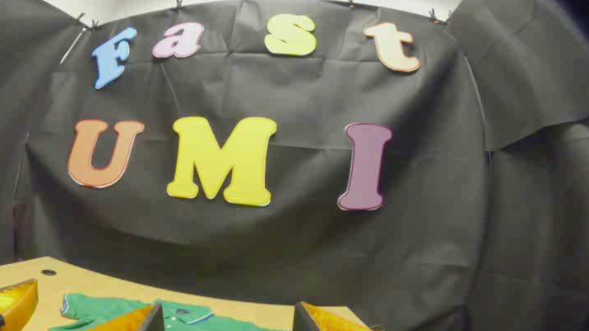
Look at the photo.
[request] In three-dimensional space, how far apart are the point at <124, 244> and the point at <47, 35>? Answer in a sentence.
[reply] Going straight from the point at <124, 244> to the point at <47, 35> covers 1.285 m.
[request] In three-dimensional space, how far apart are the point at <271, 142> and the point at <42, 250>? Answer in a sentence.
[reply] Going straight from the point at <271, 142> to the point at <42, 250> covers 1.064 m.
[request] In three-dimensional space, how far apart are the point at <361, 248> and the point at <435, 136>? Answer in a sentence.
[reply] Going straight from the point at <361, 248> to the point at <435, 136> covers 0.520 m.
